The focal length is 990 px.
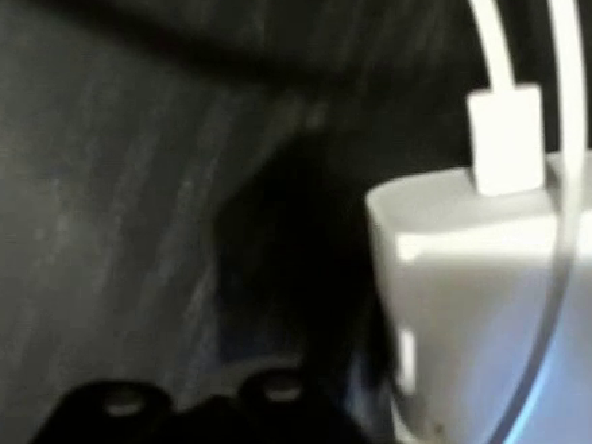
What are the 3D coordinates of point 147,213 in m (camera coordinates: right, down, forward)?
(-0.023, -0.001, 0.158)

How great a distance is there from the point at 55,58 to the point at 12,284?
3.7 centimetres

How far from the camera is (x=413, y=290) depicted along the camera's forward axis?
142 millimetres

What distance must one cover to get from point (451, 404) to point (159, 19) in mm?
72

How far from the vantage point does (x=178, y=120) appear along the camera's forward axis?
0.153 m

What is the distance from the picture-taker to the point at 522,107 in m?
0.146

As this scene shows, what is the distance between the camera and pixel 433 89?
0.157 metres

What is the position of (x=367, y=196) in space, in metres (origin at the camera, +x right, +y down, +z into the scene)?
(0.012, -0.004, 0.162)

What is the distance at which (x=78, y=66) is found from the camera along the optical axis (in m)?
0.149

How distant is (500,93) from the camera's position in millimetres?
146

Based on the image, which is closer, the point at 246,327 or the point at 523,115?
the point at 523,115

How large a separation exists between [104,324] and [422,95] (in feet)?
0.209

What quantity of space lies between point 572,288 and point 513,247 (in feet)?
0.037

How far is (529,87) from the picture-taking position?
0.147 metres

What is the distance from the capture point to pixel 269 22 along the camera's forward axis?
0.494ft

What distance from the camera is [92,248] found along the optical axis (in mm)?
158

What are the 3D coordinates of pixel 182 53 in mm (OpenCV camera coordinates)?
(-17, -25, 150)

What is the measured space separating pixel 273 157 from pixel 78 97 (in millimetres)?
31

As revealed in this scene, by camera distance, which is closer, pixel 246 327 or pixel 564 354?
pixel 564 354

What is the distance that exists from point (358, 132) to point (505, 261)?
33 millimetres
